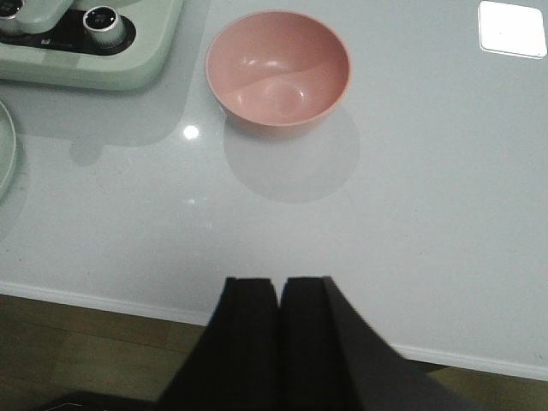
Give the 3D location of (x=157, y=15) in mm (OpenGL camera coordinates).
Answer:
(-109, 172, -407)

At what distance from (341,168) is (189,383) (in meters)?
0.358

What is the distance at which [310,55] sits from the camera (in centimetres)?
43.7

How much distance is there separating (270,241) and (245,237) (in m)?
0.023

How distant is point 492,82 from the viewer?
46.3 cm

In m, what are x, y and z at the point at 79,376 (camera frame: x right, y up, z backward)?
(-0.465, -0.437, -1.030)

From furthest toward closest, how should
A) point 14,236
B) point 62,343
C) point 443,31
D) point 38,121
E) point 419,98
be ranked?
point 62,343
point 443,31
point 419,98
point 38,121
point 14,236

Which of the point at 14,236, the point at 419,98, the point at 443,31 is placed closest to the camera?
the point at 14,236

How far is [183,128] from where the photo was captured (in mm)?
427

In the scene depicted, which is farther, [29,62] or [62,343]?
[62,343]

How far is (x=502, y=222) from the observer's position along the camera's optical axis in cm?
39.6

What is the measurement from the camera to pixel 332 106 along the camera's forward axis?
369 millimetres

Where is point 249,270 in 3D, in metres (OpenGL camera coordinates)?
(-0.019, -0.065, -0.370)

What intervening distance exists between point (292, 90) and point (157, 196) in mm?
176

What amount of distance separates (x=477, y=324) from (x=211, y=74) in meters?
0.319

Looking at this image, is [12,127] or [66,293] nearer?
[66,293]

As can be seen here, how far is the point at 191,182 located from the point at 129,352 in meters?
0.815

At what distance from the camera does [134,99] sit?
43.8 centimetres

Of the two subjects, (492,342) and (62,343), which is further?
(62,343)

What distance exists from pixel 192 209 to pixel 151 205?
3.8cm

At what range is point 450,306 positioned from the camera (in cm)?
36.2

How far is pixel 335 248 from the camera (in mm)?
380

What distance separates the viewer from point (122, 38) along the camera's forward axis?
0.387 m
